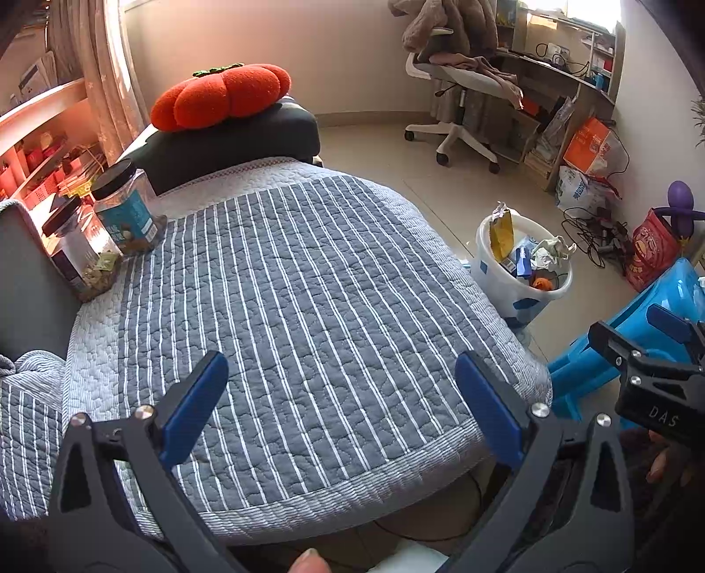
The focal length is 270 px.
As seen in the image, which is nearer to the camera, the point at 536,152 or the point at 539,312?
the point at 539,312

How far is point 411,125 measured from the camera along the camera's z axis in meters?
1.359

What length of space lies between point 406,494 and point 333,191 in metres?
0.489

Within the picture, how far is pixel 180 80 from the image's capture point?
3.355 ft

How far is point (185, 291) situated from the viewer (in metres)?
0.351

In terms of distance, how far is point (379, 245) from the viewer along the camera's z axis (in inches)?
16.02

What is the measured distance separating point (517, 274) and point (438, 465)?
10.43 inches

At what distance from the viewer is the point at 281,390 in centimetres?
26.6

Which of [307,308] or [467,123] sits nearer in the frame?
[307,308]

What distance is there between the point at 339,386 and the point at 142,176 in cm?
44.9

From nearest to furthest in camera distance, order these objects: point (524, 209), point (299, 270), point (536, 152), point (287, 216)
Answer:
1. point (299, 270)
2. point (287, 216)
3. point (524, 209)
4. point (536, 152)

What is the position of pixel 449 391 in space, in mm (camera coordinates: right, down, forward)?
(121, 126, 265)

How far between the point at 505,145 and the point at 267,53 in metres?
1.681

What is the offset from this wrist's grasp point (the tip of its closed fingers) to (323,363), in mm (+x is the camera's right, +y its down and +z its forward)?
(-18, 60, 158)

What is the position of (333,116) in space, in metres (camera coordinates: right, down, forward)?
(-0.043, -1.008, 1.490)

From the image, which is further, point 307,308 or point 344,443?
point 307,308

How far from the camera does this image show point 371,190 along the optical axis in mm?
505

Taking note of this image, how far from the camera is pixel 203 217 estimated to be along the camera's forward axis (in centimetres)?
44.8

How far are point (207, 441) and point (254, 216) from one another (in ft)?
1.184

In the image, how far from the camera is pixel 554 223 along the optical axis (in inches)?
37.37

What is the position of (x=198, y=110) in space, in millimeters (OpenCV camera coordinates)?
(-293, -345, 428)

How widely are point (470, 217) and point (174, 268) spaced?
959 millimetres

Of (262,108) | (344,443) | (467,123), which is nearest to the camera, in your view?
(344,443)

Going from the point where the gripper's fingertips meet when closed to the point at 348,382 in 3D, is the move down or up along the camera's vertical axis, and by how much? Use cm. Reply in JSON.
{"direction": "down", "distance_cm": 7.7}

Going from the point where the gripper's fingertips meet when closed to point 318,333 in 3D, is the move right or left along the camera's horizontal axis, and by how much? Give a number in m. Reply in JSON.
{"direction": "left", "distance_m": 0.025}

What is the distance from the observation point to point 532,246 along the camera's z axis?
0.394 metres

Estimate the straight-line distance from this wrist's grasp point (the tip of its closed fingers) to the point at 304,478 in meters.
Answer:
0.177
